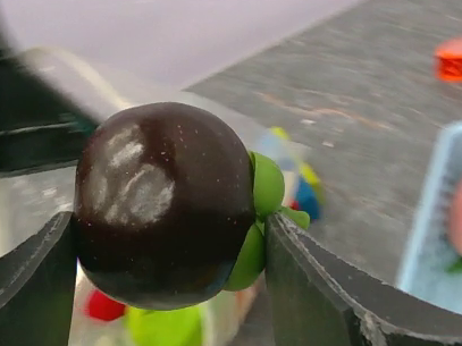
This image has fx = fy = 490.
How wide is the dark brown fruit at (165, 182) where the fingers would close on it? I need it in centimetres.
4.9 cm
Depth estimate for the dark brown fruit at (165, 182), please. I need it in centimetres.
12.6 cm
